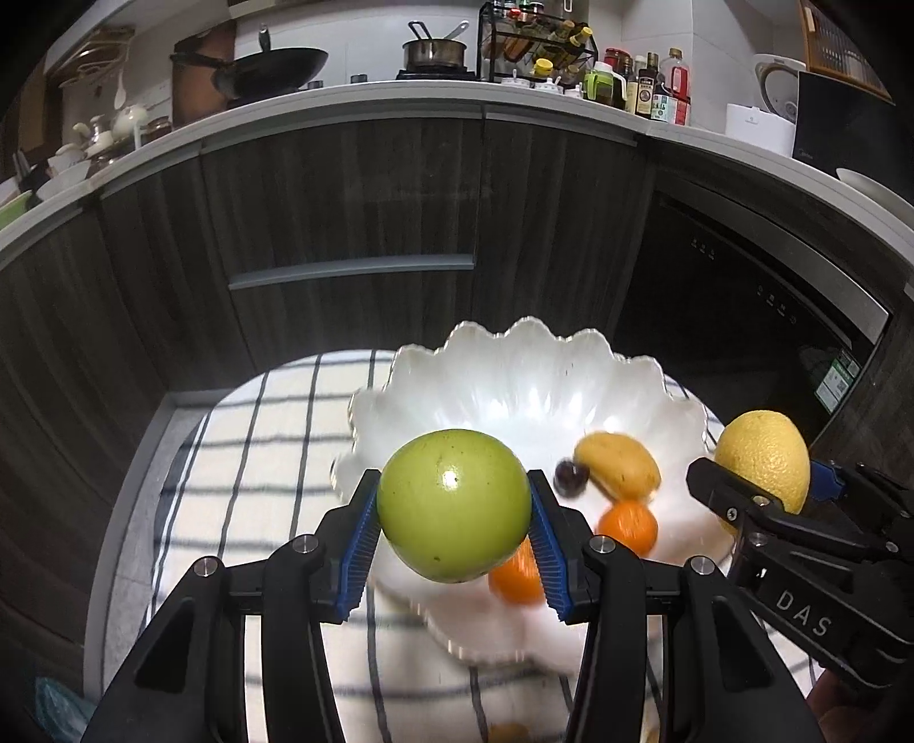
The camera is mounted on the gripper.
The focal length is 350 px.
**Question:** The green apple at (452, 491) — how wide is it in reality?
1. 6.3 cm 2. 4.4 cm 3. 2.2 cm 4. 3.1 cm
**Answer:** 2. 4.4 cm

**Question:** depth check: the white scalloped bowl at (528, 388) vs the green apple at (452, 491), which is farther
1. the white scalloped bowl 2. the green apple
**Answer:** 1. the white scalloped bowl

